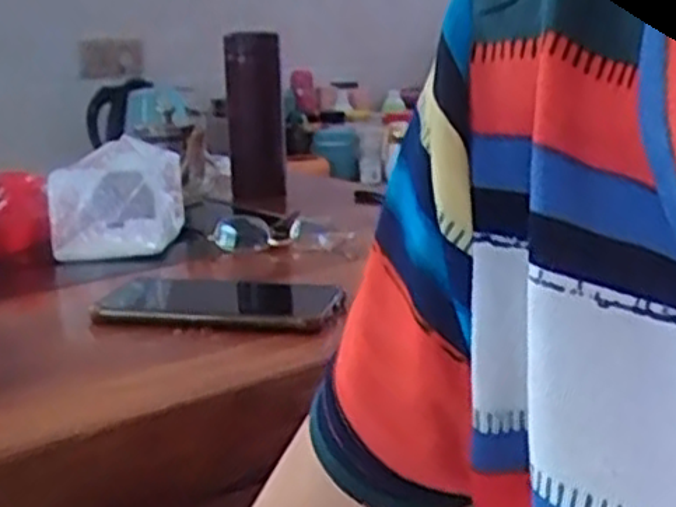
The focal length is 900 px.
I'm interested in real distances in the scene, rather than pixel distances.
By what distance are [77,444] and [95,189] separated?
0.466 m

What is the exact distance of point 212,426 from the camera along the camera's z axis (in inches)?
17.88

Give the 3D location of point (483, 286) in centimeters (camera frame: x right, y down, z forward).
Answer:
(4.5, 1.0, 28.3)

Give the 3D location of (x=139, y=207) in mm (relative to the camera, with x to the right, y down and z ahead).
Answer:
(-173, -40, 776)

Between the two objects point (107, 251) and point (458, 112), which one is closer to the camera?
point (458, 112)

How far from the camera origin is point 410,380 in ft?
0.996

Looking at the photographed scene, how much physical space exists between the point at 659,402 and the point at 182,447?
261mm

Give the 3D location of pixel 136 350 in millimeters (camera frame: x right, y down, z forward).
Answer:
(-122, 59, 539)

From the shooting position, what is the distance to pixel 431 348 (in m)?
0.298

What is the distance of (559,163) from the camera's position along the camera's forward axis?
0.257 m

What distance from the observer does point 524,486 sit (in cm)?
29.3

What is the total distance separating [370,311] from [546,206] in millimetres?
82

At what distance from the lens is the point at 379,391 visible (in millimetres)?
311

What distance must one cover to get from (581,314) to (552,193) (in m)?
0.035

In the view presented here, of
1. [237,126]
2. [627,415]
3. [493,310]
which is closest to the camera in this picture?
[627,415]

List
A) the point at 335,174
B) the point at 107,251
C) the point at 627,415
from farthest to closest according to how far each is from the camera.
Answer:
the point at 335,174 > the point at 107,251 > the point at 627,415

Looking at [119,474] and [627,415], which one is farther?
[119,474]

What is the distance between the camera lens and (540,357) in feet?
0.847

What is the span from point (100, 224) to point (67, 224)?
0.047 m

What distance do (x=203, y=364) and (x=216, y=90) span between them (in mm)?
2362

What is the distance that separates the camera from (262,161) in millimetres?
1076

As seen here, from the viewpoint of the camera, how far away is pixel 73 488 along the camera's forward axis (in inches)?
16.29

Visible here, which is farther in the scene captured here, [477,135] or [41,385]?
[41,385]
